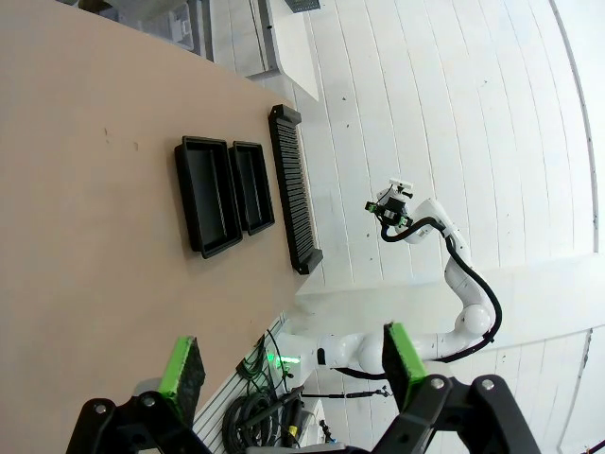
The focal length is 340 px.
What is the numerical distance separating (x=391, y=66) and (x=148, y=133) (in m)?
1.87

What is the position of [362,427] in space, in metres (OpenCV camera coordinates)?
(0.460, 1.504, 2.305)

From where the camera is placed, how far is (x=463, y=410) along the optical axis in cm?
9.0

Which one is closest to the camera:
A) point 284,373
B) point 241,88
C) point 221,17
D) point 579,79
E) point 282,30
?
point 241,88

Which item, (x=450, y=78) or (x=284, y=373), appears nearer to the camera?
(x=284, y=373)

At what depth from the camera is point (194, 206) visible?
50.3cm

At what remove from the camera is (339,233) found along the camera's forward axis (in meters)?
2.16

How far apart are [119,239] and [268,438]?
823 millimetres

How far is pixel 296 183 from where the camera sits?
1.00 m

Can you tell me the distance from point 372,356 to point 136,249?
0.81 meters

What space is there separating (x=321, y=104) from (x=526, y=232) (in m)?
1.53

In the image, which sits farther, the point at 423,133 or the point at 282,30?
the point at 423,133

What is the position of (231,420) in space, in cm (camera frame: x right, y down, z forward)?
(-18.1, 47.8, 76.6)

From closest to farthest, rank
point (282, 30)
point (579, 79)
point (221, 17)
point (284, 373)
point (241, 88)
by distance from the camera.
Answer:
point (241, 88) → point (284, 373) → point (282, 30) → point (579, 79) → point (221, 17)

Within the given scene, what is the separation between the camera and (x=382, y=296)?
2071 mm

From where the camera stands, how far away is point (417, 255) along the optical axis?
6.721 feet

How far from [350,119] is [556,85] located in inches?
55.52

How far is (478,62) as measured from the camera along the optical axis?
1.75 metres

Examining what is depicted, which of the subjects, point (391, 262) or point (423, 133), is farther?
point (391, 262)

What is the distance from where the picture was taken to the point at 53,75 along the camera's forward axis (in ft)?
0.91

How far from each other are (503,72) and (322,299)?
6.152 ft

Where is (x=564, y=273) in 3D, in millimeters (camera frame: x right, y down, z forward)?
(1652, 265, 1699)

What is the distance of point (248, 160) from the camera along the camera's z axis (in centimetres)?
73.8
